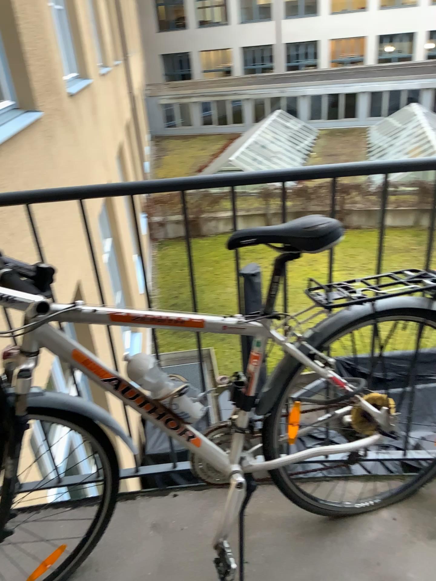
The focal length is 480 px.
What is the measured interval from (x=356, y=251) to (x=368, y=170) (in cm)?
28

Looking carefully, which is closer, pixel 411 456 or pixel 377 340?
pixel 377 340

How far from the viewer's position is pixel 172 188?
1.23 m

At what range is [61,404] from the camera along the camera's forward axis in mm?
1144

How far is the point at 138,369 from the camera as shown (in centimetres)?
115

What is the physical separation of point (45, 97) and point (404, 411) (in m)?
3.17

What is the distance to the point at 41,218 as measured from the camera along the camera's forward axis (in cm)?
277

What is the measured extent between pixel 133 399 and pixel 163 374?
10cm

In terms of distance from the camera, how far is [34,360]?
1.05 metres

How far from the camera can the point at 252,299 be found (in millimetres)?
1244

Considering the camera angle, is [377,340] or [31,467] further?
[377,340]

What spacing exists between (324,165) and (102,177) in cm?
389

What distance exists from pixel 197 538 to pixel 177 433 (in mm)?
417

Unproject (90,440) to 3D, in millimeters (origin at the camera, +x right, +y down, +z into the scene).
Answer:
(-331, 410, 1266)

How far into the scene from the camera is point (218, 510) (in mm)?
1491

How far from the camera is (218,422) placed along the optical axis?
124 centimetres

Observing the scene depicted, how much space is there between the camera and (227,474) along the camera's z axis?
1.29 metres

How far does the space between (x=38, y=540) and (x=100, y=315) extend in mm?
853

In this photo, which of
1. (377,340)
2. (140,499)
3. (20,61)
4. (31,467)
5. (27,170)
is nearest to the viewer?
(31,467)

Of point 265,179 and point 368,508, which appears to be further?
point 368,508

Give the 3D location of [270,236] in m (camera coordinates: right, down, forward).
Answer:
(0.12, -0.11, 1.11)

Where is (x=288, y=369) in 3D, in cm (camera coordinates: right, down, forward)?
(18, 22, 124)

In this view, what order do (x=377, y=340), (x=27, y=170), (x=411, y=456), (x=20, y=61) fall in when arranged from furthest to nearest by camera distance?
(x=20, y=61) → (x=27, y=170) → (x=411, y=456) → (x=377, y=340)
